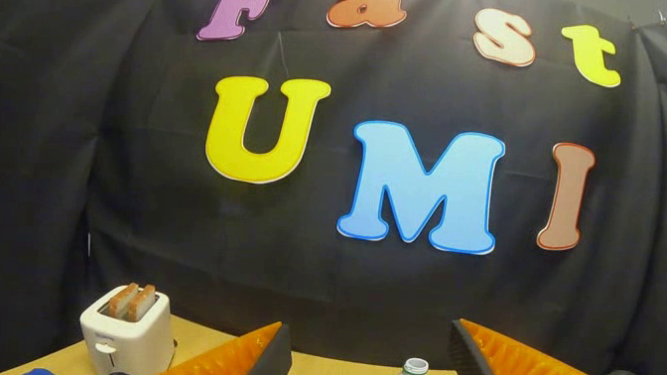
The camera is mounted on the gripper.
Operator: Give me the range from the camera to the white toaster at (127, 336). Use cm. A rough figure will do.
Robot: 37 centimeters.
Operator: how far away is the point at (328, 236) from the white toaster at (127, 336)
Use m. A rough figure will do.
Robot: 0.46 meters.
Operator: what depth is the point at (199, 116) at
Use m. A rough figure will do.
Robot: 0.78 meters.
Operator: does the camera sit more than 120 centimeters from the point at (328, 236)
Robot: No.
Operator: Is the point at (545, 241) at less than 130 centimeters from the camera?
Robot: Yes.
